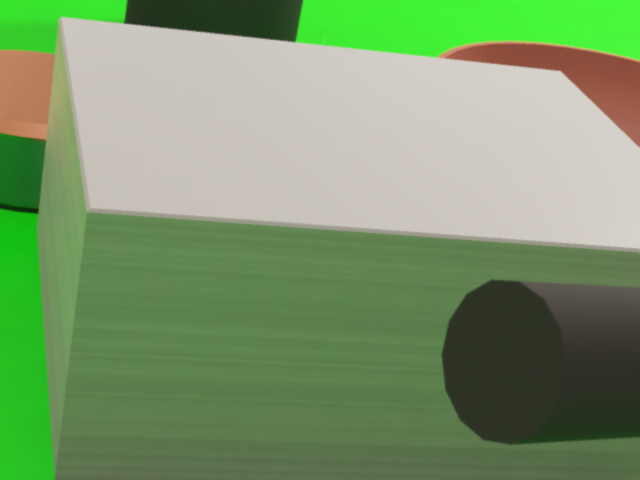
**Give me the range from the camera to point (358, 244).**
I'd estimate 0.355 metres.

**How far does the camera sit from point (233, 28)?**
It's 0.675 metres away.

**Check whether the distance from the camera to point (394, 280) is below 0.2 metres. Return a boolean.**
false

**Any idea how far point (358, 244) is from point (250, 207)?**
Best guess: 0.029 metres.

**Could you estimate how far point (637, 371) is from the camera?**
0.188 metres, roughly.

